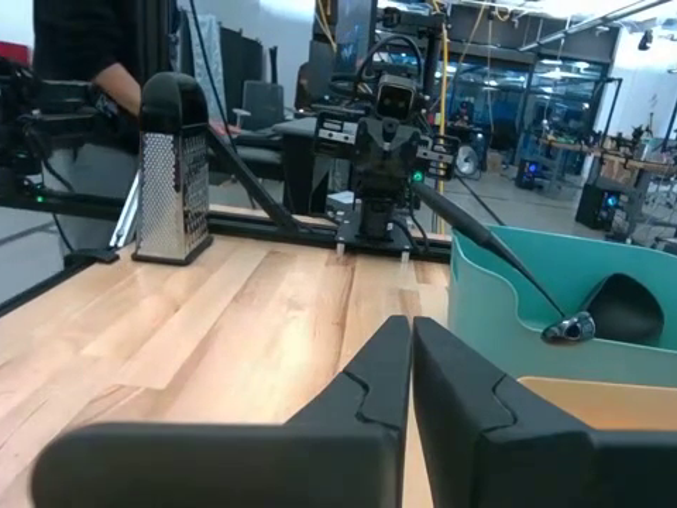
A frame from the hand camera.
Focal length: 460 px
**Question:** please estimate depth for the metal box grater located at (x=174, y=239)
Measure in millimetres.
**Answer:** approximately 620 millimetres

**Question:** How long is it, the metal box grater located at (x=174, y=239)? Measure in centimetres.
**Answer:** approximately 24.6 centimetres

